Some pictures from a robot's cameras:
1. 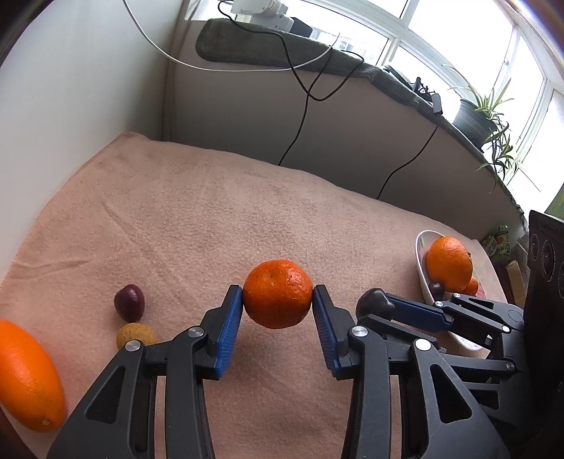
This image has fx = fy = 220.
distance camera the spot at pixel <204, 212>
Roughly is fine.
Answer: 19 centimetres
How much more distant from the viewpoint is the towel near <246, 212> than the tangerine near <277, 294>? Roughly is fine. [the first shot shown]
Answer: 10 centimetres
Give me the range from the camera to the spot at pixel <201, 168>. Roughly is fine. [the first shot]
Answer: 23 centimetres
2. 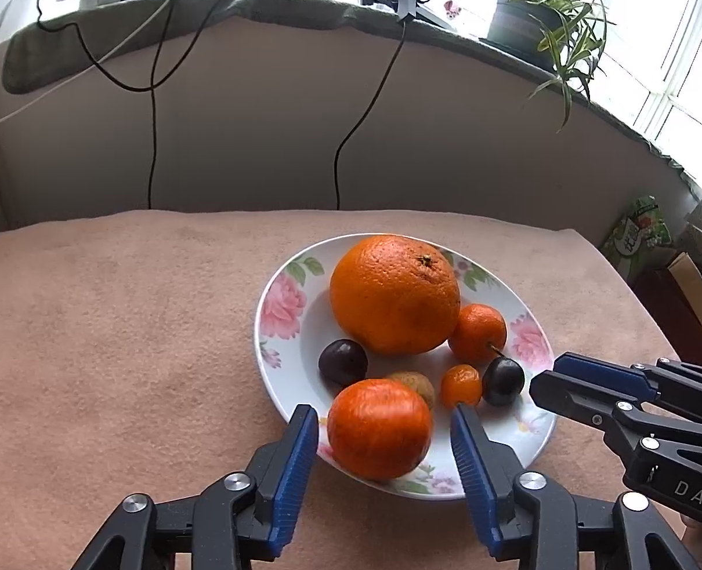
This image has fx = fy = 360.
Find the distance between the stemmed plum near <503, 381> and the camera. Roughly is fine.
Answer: 17 centimetres
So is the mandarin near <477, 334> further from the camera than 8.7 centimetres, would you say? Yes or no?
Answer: Yes
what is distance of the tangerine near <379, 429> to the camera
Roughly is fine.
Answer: 11 centimetres
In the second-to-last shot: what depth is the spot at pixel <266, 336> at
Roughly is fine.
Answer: 14 centimetres
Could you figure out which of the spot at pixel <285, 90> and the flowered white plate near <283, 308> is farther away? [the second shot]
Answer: The spot at pixel <285, 90>
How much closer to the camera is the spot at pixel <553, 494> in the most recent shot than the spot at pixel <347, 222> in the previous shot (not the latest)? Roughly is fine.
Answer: 19 centimetres
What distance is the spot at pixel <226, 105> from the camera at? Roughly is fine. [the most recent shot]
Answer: 34 centimetres
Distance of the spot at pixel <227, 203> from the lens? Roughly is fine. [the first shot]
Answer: 20 centimetres
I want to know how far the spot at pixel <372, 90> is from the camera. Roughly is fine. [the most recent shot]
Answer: 37 centimetres
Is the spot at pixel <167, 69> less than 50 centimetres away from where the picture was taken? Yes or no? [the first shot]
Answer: Yes
